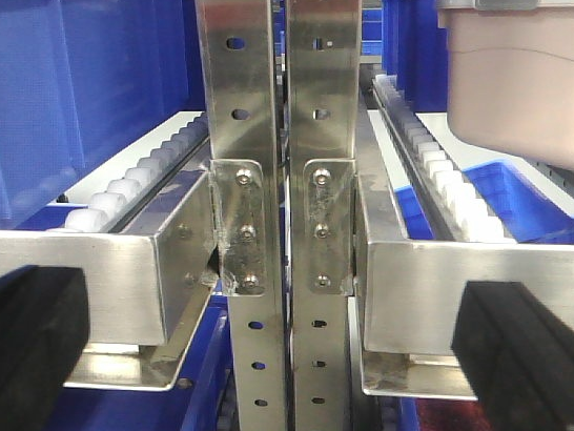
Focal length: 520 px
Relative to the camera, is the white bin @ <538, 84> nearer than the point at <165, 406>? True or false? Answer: True
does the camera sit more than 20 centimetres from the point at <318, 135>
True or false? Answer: True
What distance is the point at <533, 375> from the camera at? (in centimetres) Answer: Depth: 8.5 centimetres.
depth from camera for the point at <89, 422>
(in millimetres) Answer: 831 millimetres or so.
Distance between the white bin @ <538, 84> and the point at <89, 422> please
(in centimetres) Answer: Straight line: 78.8 centimetres.
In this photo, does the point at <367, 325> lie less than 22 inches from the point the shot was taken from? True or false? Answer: True
